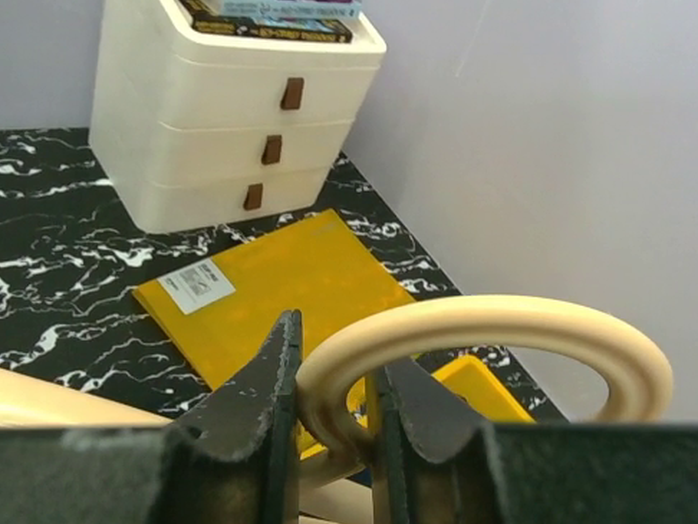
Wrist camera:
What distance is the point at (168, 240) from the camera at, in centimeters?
66.6 centimeters
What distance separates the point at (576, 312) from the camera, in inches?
3.2 inches
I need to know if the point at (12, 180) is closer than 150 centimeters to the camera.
Yes
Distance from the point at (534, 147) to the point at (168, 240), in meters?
0.456 meters
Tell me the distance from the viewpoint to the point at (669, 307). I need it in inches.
23.9 inches
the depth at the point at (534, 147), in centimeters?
68.6 centimeters
